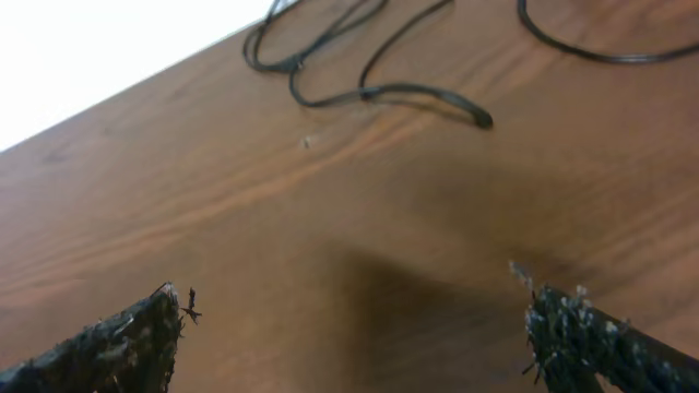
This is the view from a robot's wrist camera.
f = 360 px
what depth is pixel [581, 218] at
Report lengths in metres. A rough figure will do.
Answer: 0.18 metres
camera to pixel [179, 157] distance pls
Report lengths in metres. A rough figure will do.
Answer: 0.35 metres
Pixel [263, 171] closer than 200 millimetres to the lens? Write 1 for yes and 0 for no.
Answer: 0
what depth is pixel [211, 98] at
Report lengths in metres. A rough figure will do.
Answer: 0.41 metres
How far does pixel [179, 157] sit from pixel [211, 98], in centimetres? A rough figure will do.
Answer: 9 centimetres
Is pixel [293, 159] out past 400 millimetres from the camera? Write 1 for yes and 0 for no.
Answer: 0
